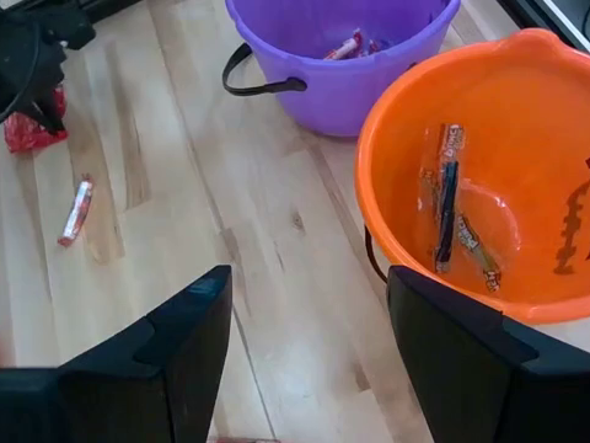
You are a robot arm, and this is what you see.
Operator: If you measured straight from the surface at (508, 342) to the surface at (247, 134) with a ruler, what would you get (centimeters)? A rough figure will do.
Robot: 37 centimeters.
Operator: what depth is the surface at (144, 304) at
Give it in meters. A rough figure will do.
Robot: 0.37 meters.
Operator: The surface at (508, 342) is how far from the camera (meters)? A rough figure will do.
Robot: 0.07 meters.
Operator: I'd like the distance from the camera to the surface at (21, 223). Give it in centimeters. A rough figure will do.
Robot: 43 centimeters.
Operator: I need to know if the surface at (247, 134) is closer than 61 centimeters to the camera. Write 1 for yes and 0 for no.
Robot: 1
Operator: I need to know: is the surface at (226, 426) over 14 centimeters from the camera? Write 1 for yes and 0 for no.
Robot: 1
